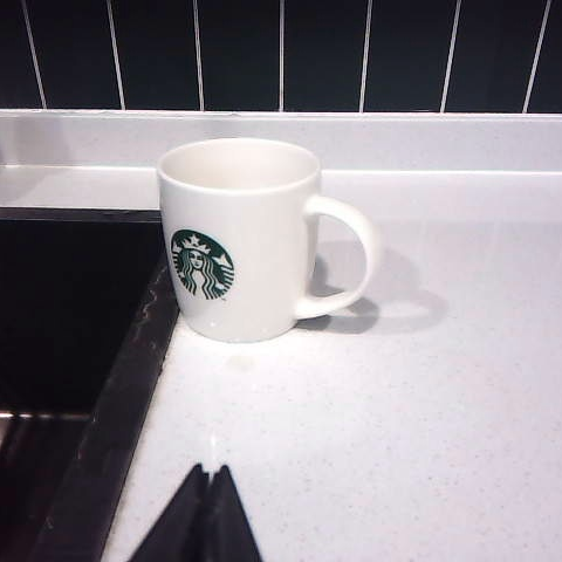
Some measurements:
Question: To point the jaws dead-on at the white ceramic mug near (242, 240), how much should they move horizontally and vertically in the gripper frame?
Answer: The sideways and vertical offset from the gripper's axis to the white ceramic mug near (242, 240) is 0.006 m left and 0.036 m down.

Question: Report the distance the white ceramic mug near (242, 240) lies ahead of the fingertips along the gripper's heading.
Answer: In the gripper's forward direction, the gap from the tips to the white ceramic mug near (242, 240) measures 0.165 m.

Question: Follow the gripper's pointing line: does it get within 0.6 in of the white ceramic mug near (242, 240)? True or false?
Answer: false

